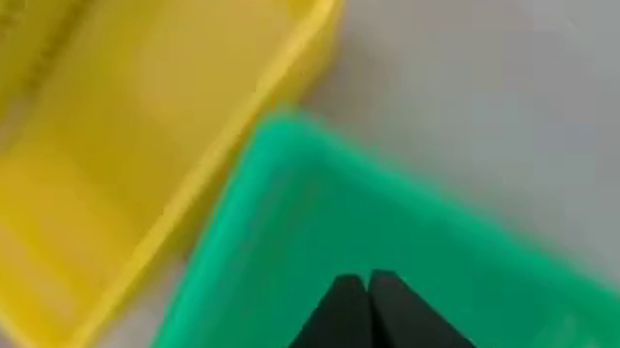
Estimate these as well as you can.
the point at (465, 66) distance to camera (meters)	0.25
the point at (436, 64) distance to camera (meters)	0.26
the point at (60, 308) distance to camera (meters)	0.22
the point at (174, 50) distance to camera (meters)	0.27
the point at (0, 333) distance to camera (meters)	0.33
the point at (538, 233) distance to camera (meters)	0.25
